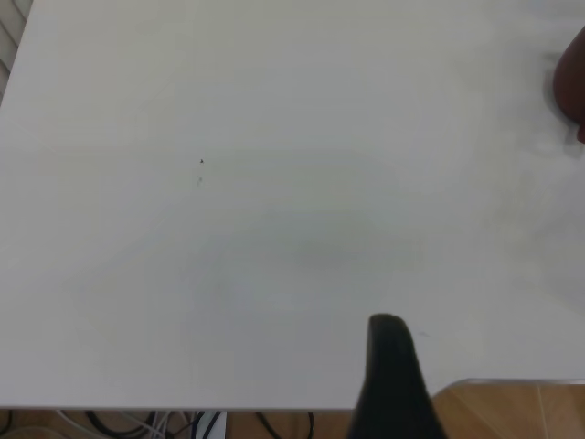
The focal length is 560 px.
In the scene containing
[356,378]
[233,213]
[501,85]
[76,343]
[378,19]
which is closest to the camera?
[356,378]

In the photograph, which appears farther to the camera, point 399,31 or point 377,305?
point 399,31

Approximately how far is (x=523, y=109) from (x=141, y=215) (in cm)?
38.9

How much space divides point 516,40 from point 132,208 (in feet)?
1.43

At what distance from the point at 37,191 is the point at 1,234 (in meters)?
0.05

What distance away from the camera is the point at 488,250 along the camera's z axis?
500 millimetres

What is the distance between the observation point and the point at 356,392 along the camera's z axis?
0.308 ft

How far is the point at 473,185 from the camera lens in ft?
1.74

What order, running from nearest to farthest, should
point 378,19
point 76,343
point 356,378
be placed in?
point 356,378, point 76,343, point 378,19

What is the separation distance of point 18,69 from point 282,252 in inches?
14.52

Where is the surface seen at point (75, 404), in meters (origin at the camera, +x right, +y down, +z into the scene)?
(-0.182, 0.146, 0.461)

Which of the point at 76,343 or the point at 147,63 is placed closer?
the point at 76,343

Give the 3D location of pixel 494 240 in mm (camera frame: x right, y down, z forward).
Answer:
(174, 13, 503)

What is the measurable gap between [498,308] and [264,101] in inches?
12.04

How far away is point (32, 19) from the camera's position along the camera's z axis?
2.135 feet

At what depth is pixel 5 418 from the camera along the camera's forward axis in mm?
1399

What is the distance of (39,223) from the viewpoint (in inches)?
21.04

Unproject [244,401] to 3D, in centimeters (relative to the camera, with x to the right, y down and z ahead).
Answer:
(-4.4, 14.2, 45.5)

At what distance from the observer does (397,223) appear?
51.6cm

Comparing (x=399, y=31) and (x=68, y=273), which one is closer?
(x=68, y=273)

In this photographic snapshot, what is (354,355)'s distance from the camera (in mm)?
106

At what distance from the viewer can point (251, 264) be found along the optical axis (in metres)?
0.51

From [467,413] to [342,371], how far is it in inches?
59.93
